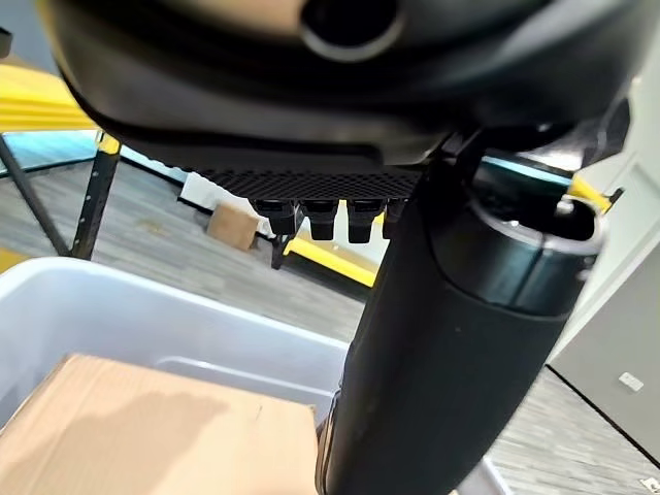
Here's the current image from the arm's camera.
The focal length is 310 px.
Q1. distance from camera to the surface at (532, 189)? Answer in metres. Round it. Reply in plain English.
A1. 0.06 m, roughly.

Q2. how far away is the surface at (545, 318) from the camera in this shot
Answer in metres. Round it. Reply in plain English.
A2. Roughly 0.07 m from the viewpoint.

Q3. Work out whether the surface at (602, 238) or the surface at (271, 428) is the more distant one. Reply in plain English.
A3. The surface at (271, 428) is the farther one.

